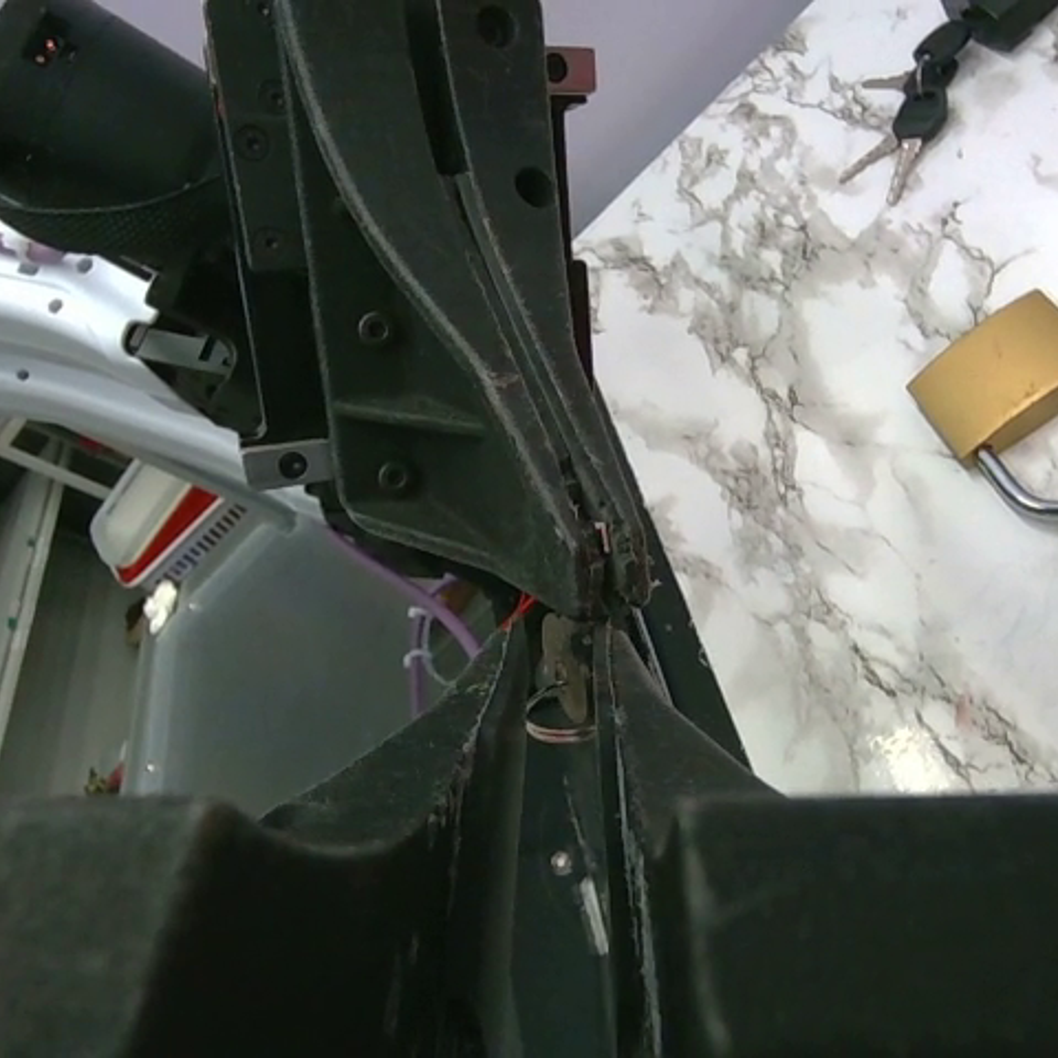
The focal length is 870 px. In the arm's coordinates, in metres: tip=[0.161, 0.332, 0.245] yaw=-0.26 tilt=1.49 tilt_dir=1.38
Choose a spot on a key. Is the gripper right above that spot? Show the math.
Key: pixel (922, 120)
Going straight down, the gripper lands at: (1009, 875)
Offset right in the picture ≈ 0.063 m, after correcting for the viewing angle (in raw pixels, the point is left of the landing spot)
Offset up in the picture ≈ 0.369 m
Picture right, in the arm's axes = (cos(yaw), sin(yaw)) = (cos(-0.26), sin(-0.26)) = (0.966, -0.257)
Picture up, in the arm's axes = (-sin(yaw), cos(yaw)) = (0.257, 0.966)
Move = offset right · picture right + offset up · picture up = 0.063 · (0.966, -0.257) + 0.369 · (0.257, 0.966) = (0.156, 0.340) m
New position = tip + move = (0.161, 0.332) + (0.156, 0.340) = (0.317, 0.672) m
Distance to move = √(0.156² + 0.340²) = 0.374 m
Lined up (within 0.02 m)? 0.374 ≥ 0.02, so no
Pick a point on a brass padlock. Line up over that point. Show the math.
Brass padlock: pixel (1023, 364)
Going straight down, the gripper lands at: (1009, 875)
Offset right in the picture ≈ 0.065 m
Offset up in the picture ≈ 0.185 m
Picture right, in the arm's axes = (cos(yaw), sin(yaw)) = (cos(-0.26), sin(-0.26)) = (0.966, -0.257)
Picture up, in the arm's axes = (-sin(yaw), cos(yaw)) = (0.257, 0.966)
Move = offset right · picture right + offset up · picture up = 0.065 · (0.966, -0.257) + 0.185 · (0.257, 0.966) = (0.110, 0.162) m
New position = tip + move = (0.161, 0.332) + (0.110, 0.162) = (0.271, 0.494) m
Distance to move = √(0.110² + 0.162²) = 0.196 m
Lined up to begin with (within 0.02 m)? 0.196 ≥ 0.02, so no
